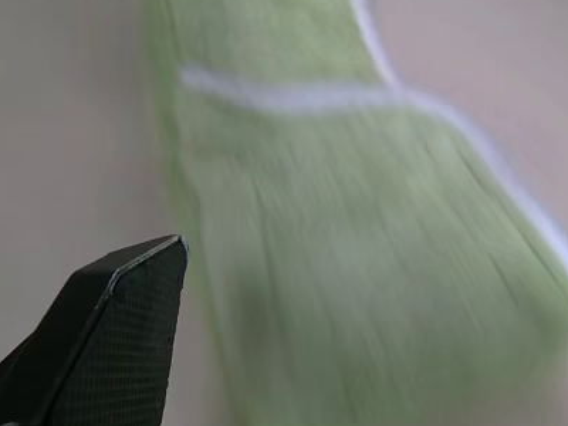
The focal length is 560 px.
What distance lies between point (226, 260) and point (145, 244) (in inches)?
3.33

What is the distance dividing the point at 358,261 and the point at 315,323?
0.030 m

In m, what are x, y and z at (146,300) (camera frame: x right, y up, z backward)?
(-0.020, -0.013, -0.085)

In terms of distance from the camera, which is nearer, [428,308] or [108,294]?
[108,294]

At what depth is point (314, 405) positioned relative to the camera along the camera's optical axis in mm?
151

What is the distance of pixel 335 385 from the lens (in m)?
0.155

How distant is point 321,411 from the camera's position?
15.0 cm

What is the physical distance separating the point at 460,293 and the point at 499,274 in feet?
0.063

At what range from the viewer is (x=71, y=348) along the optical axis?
65 mm

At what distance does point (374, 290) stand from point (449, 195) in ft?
0.202

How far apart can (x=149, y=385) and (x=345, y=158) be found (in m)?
0.153

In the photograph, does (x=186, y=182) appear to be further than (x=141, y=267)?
Yes

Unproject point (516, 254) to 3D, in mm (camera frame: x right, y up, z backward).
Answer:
(86, -16, -201)

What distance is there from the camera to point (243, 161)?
0.711 feet

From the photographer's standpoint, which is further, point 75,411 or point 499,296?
point 499,296

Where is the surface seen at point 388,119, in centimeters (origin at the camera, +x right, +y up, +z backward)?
(4.6, 4.1, -24.5)

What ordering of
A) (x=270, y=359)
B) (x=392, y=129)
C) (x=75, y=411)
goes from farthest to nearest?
1. (x=392, y=129)
2. (x=270, y=359)
3. (x=75, y=411)

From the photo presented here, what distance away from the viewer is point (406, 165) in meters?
0.225

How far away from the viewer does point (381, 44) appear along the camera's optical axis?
0.962 feet

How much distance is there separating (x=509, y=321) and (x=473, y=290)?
0.051ft

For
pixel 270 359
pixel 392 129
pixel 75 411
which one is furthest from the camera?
pixel 392 129

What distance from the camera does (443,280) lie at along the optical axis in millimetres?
187

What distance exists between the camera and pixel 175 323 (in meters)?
0.098
